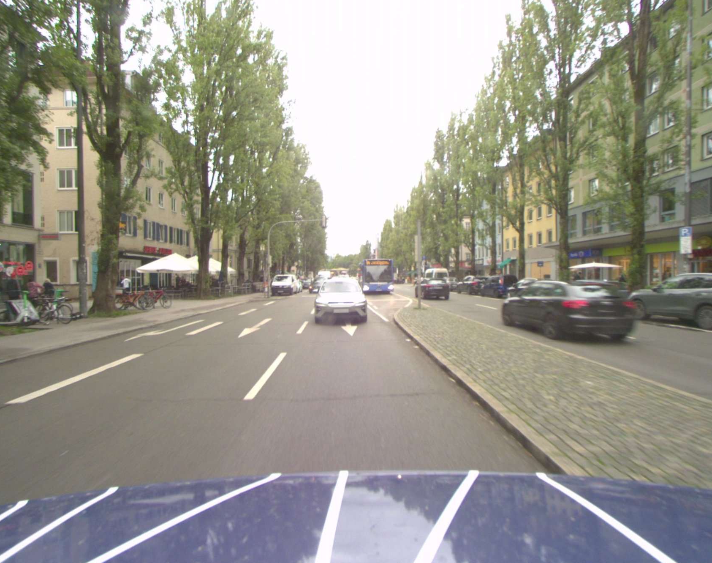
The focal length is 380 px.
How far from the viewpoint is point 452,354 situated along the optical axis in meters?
7.49

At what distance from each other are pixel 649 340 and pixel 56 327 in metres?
16.9

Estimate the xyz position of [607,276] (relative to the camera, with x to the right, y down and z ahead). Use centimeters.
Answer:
(2066, -47, 3247)

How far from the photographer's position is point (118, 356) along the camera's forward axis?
28.3ft

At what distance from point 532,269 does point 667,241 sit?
64.0ft

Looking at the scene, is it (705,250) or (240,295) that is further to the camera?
(240,295)

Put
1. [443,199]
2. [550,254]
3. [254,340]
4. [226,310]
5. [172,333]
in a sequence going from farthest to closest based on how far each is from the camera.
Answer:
[443,199] > [550,254] > [226,310] > [172,333] > [254,340]

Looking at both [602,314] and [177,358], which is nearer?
[602,314]

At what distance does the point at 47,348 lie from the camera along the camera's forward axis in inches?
376

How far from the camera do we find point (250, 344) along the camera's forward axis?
973 cm

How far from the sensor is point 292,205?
44.0 m

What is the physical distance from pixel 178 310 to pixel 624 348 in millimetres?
18585

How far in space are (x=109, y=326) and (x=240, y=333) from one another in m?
5.63

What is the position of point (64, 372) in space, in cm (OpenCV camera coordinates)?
(-565, 174, 727)

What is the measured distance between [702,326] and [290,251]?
5444 cm

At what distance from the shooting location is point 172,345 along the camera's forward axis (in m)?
9.74

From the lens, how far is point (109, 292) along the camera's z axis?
640 inches

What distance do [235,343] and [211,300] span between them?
18192 millimetres

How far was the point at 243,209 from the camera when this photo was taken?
32395mm

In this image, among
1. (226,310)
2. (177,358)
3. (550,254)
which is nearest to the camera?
(177,358)

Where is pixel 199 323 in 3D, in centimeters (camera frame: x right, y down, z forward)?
(-609, 161, 1472)

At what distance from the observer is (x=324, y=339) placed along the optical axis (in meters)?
10.4

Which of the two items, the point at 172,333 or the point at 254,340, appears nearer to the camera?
the point at 254,340
